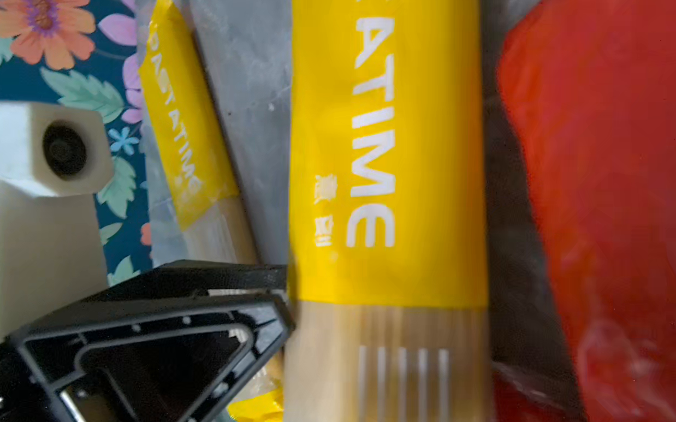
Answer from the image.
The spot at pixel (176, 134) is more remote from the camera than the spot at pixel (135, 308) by 18 centimetres.
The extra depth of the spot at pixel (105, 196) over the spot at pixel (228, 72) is 27 centimetres.
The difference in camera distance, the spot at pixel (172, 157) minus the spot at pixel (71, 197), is 15 centimetres.
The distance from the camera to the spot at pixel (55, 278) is 16 centimetres.
